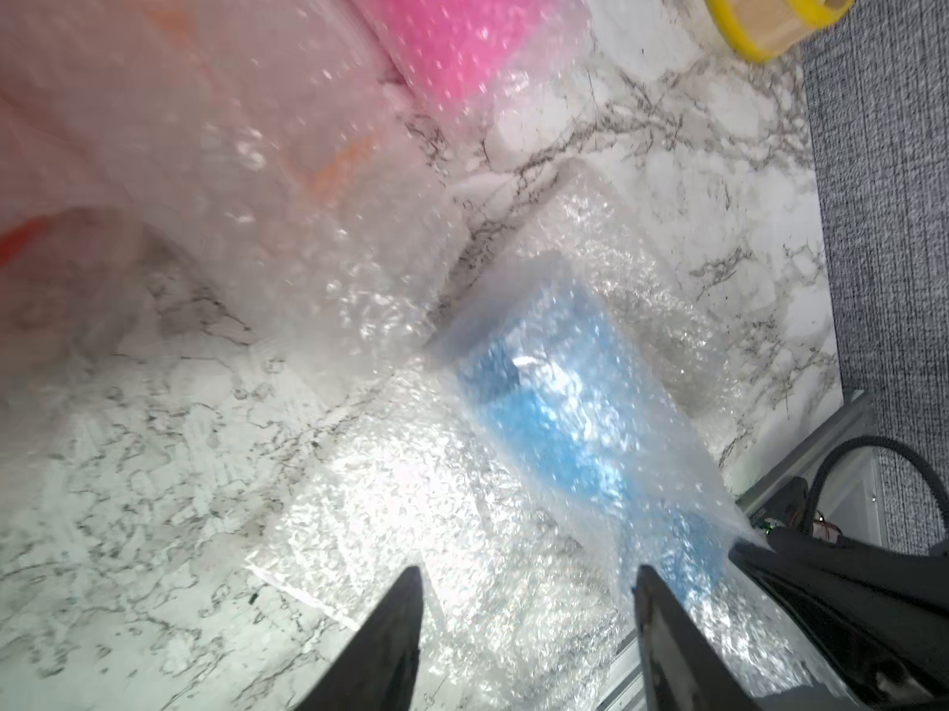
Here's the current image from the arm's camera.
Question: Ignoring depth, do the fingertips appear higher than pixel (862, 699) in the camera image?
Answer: yes

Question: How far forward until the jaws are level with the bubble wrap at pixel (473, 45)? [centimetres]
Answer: 14.9 cm

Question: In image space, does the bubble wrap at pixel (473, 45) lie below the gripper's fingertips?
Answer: no

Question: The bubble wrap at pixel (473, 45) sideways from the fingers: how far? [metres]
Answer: 0.020 m to the left

